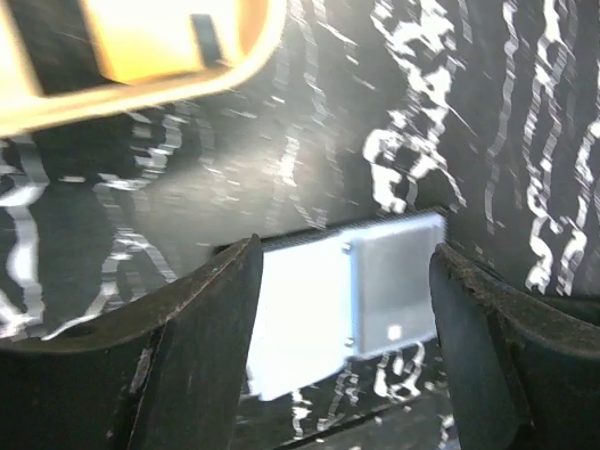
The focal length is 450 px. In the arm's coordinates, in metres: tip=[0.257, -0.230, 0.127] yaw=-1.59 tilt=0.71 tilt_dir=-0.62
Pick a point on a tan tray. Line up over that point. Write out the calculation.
Tan tray: pixel (138, 8)
Going straight down, the gripper lands at: (257, 173)
Error right in the picture ~ -0.051 m
Error up in the picture ~ 0.082 m
Picture right, in the arm's axes = (cos(yaw), sin(yaw)) = (cos(-1.59), sin(-1.59)) = (-0.019, -1.000)
Picture up, in the arm's axes = (-sin(yaw), cos(yaw)) = (1.000, -0.019)
Move = error right * picture right + error up * picture up = -0.051 * (-0.019, -1.000) + 0.082 * (1.000, -0.019) = (0.083, 0.049) m
Target = tip + move = (0.257, -0.230) + (0.083, 0.049) = (0.340, -0.181) m
Distance to move = sqrt(0.083**2 + 0.049**2) = 0.096 m
Lined up before the move (within 0.02 m)? 0.096 >= 0.02, so no
